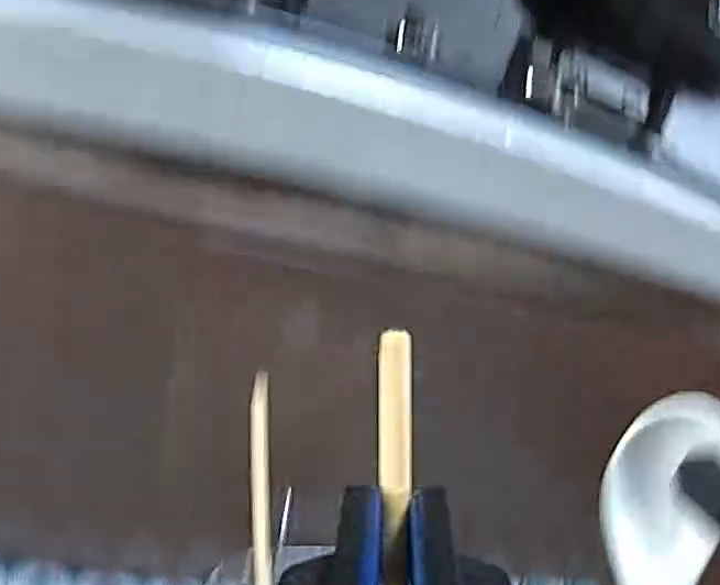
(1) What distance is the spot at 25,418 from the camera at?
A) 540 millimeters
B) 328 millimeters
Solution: B) 328 millimeters
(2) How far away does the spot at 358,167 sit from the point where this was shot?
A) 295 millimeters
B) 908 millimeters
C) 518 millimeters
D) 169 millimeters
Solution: A) 295 millimeters
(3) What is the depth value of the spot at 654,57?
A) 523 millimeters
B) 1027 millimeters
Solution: A) 523 millimeters
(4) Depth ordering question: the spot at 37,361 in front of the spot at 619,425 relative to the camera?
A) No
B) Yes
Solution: B) Yes
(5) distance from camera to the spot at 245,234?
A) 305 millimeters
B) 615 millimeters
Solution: A) 305 millimeters
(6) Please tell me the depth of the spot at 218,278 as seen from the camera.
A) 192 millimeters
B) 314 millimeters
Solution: B) 314 millimeters
